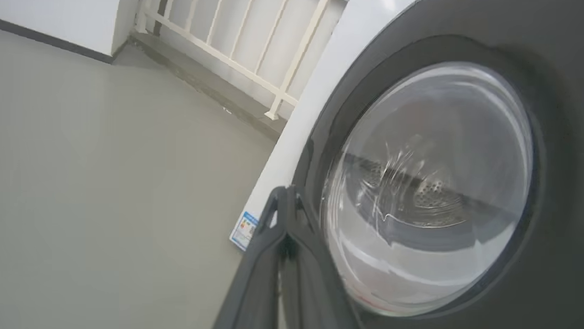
How much distance separates the camera from the surface at (168, 288), in cm? Answer: 52.5 cm.
How far does the surface at (184, 246) sit from the surface at (171, 290), in cm? Answer: 11.4 cm.
Looking at this photo, what's the depth of the surface at (235, 253), in cm? Answer: 68.2 cm.
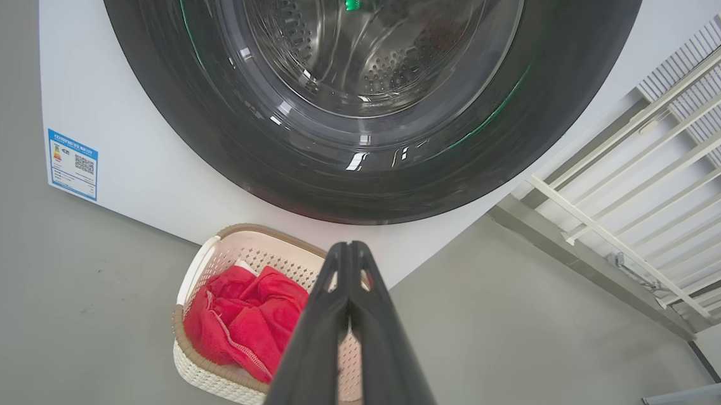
How much distance separates the camera from the surface at (438, 168), in cm? Answer: 41.3 cm.
How far does the surface at (372, 15) sit from the surface at (258, 225), in cm? Answer: 32.9 cm.
Looking at this photo, what's the depth of the surface at (52, 347), in cm? Answer: 33.5 cm.
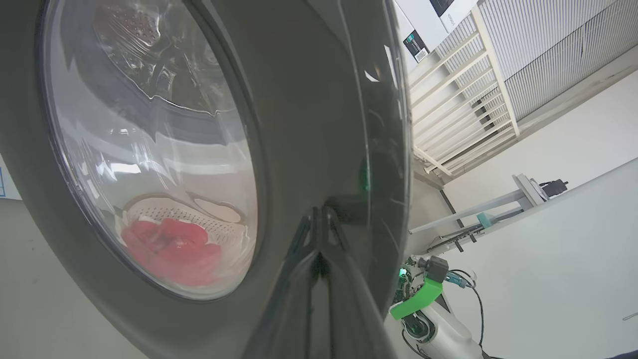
How much distance separates the camera from the surface at (96, 331), in cm? Answer: 48.3 cm.
How far does the surface at (96, 331) sit from the surface at (107, 339), in cm? Answer: 2.8 cm.
Looking at this photo, what's the depth of the surface at (107, 339), in cm? Answer: 48.8 cm.
